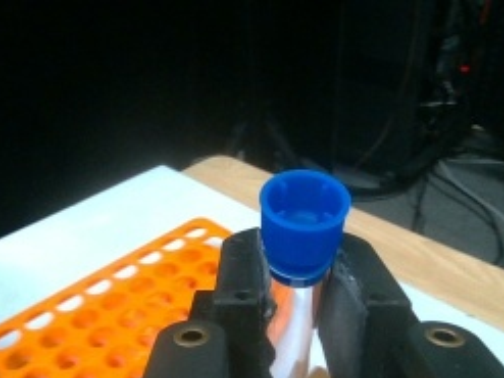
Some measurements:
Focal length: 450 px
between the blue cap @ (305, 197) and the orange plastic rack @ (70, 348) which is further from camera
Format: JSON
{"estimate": "orange plastic rack"}
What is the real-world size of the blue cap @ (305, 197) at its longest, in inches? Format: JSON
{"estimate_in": 0.8}
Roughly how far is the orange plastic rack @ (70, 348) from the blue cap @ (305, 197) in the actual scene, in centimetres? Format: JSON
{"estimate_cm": 23.6}
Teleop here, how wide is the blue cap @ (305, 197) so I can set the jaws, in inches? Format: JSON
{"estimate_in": 0.6}
